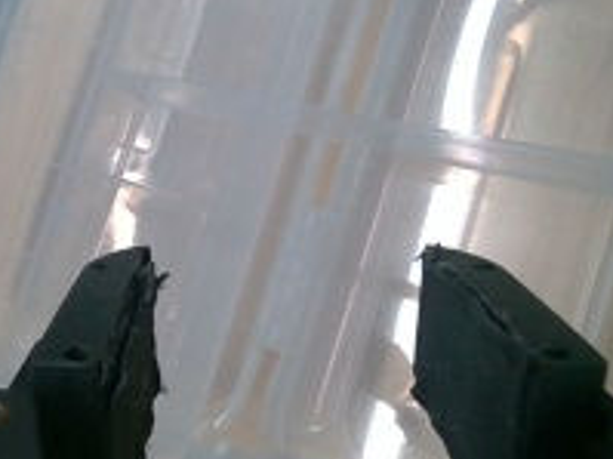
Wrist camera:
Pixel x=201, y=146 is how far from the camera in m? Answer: Roughly 0.361 m
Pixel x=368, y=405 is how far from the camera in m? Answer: Roughly 0.311 m
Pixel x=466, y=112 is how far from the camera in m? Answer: Roughly 0.327 m
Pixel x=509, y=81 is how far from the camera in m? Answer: Roughly 0.324 m
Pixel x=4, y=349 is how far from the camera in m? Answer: Roughly 0.369 m
